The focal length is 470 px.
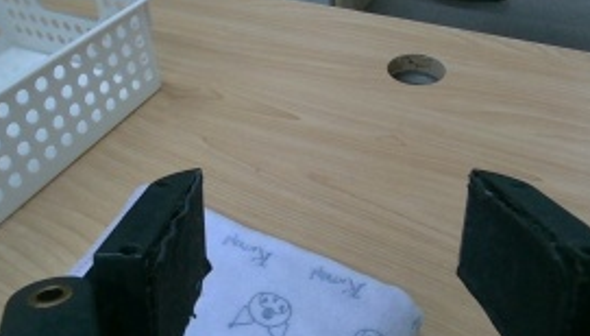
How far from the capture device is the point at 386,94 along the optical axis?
15.20 inches

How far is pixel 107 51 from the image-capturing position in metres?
0.336

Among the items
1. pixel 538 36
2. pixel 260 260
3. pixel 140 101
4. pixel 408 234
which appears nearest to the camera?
pixel 260 260

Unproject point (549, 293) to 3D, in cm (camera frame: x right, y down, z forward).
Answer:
(3.8, 1.9, 7.1)

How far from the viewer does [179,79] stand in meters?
0.418

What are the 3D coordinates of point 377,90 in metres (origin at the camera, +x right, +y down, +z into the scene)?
(0.068, -0.063, 0.390)

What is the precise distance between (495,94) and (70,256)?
33.0cm

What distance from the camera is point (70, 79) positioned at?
316 mm

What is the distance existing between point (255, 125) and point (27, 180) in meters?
0.162

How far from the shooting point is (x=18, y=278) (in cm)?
27.5

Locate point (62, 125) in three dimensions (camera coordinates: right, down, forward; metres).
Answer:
(-0.160, -0.029, 0.323)

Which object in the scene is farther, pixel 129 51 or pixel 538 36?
pixel 538 36

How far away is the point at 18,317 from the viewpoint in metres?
0.060

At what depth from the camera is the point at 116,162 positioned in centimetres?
34.3

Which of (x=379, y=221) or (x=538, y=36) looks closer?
(x=379, y=221)

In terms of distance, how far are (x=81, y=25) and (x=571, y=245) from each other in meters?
0.434

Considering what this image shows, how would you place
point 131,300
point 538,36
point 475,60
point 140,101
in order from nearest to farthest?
point 131,300 < point 140,101 < point 475,60 < point 538,36

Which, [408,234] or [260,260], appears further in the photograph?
[408,234]

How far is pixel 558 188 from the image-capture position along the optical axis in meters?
0.302

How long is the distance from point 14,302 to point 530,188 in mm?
87

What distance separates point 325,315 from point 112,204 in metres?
0.174

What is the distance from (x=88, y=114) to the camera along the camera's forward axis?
1.118 feet

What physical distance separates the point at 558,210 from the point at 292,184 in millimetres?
242
